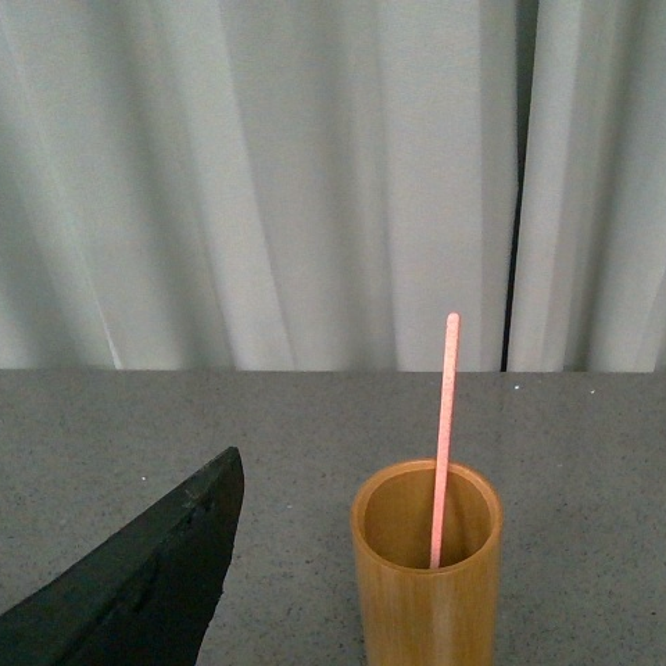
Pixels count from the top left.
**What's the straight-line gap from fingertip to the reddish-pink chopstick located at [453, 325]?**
21.2 cm

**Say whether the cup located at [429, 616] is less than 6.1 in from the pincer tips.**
no

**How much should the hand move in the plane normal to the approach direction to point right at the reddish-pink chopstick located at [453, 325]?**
1.2 cm to the right, 7.8 cm down

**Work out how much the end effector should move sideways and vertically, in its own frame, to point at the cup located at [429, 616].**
0.2 cm to the left, 18.4 cm down

